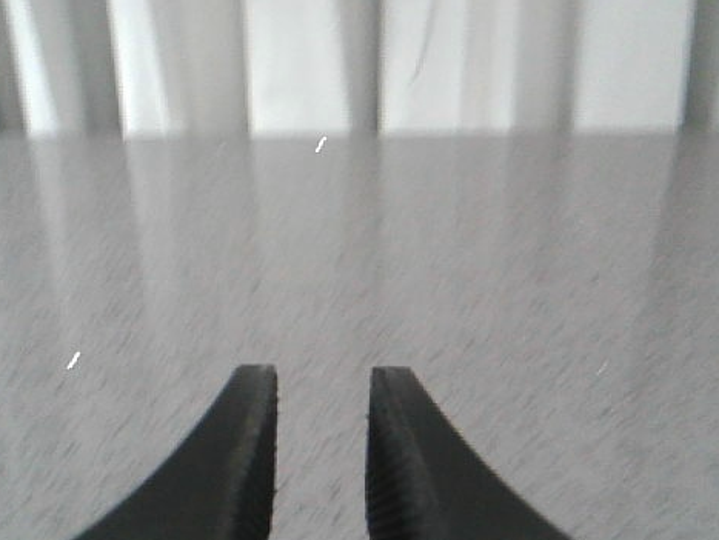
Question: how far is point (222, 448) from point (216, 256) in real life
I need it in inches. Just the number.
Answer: 15.3

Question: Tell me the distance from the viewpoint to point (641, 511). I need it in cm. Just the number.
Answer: 27.2

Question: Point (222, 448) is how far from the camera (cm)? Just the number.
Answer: 9.1

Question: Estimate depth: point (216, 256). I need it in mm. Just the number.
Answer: 471

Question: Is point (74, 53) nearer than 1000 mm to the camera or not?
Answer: Yes.

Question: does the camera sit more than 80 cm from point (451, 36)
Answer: No.

